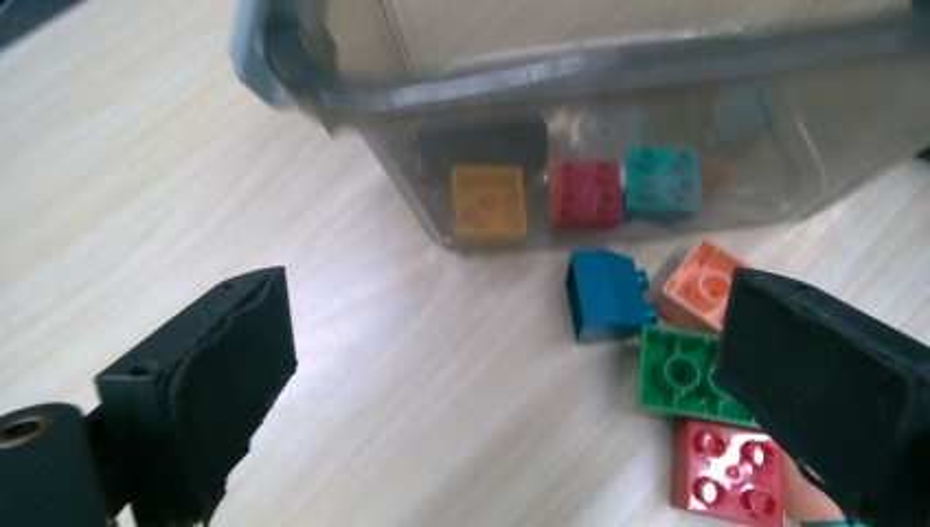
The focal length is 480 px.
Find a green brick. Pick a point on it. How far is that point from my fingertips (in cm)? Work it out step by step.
Where the fingertips would meet: pixel (505, 295), depth ~ 11.4 cm
Green brick: pixel (678, 391), depth ~ 18.0 cm
Forward = object depth - fingertip depth = 18.0 - 11.4 = 6.6 cm
Right of the fingertips ~ 7.1 cm
Down from the fingertips ~ 4.1 cm
Total distance = sqrt(forward**2 + right**2 + down**2) = sqrt(6.6**2 + 7.1**2 + 4.1**2) = 10.5 cm
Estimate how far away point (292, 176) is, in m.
0.268
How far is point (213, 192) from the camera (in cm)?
27.0
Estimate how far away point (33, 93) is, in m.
0.325
